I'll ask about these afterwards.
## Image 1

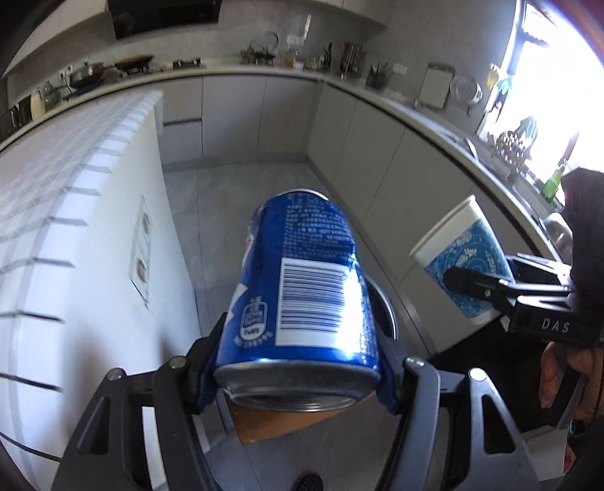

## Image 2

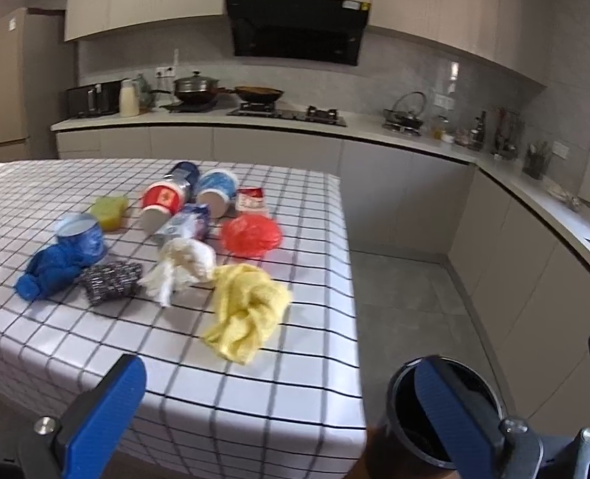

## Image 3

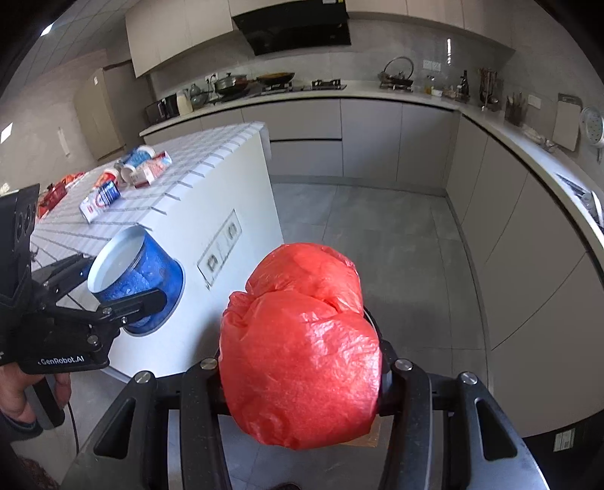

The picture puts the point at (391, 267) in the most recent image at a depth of 125.8 centimeters.
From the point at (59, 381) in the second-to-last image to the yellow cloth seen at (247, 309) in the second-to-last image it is 21.5 centimeters.
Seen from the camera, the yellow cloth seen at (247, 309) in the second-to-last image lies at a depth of 31.0 centimeters.
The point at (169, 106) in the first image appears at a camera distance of 113.5 centimeters.
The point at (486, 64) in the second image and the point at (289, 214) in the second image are 222.6 centimeters apart.
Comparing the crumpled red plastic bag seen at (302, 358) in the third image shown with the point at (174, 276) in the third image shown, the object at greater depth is the point at (174, 276) in the third image shown.
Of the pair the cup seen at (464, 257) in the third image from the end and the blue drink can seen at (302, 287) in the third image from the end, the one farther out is the cup.
